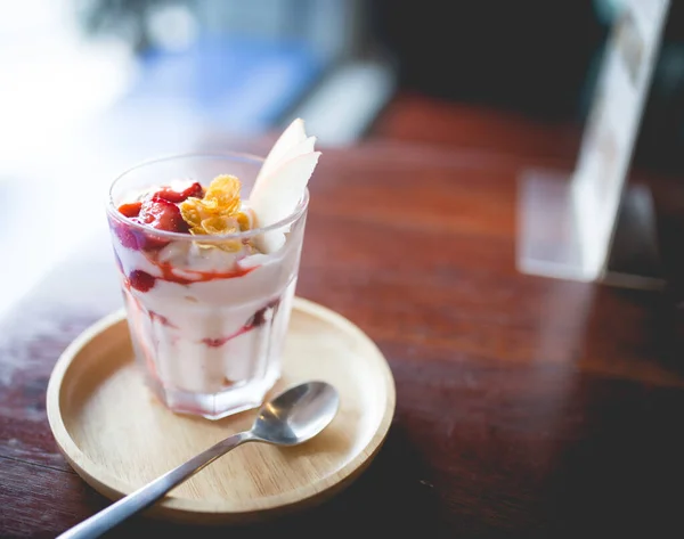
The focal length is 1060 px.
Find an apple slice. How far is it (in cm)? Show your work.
Pixel: (282, 182)
Edges: (260, 250), (302, 121)
Span in the image = sqrt((302 - 260)^2 + (250 - 121)^2) = 136 px
True span ≈ 5.8 cm
Depth = focal length * true span / span in the image = 1060 * 5.8 / 136 = 45.2 cm
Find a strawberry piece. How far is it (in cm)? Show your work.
Pixel: (162, 215)
Edges: (143, 205), (188, 228)
Span in the image = sqrt((188 - 143)^2 + (228 - 205)^2) = 51 px
True span ≈ 2.1 cm
Depth = focal length * true span / span in the image = 1060 * 2.1 / 51 = 43.6 cm
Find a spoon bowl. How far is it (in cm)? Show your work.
Pixel: (296, 414)
Edges: (254, 435), (338, 394)
Span in the image = sqrt((338 - 254)^2 + (435 - 394)^2) = 93 px
True span ≈ 4.0 cm
Depth = focal length * true span / span in the image = 1060 * 4.0 / 93 = 45.6 cm
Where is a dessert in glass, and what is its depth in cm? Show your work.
Pixel: (212, 269)
Edges: (189, 413), (228, 155)
Span in the image = sqrt((228 - 189)^2 + (413 - 155)^2) = 261 px
True span ≈ 11.1 cm
Depth = focal length * true span / span in the image = 1060 * 11.1 / 261 = 45.1 cm
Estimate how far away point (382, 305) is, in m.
0.57
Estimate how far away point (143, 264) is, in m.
0.44
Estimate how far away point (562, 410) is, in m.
0.50
